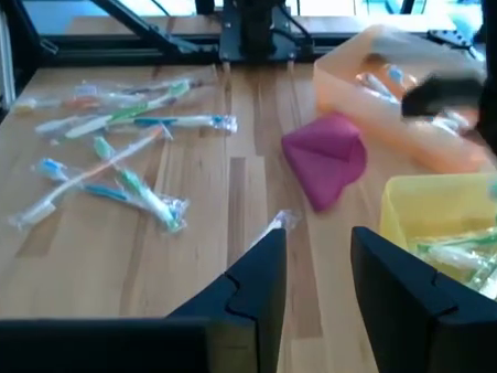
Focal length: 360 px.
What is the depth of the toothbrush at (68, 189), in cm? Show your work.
Physical span ≈ 19.8 cm
Edge pixels: (17, 225), (161, 126)
Apparent span = √((161 - 17)² + (225 - 126)²) = 175 px
Depth = focal length × physical span / apparent span = 360 × 19.8 / 175 = 40.7 cm
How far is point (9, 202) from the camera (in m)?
0.399
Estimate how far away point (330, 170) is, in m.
0.435
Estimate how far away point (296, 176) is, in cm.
44.0
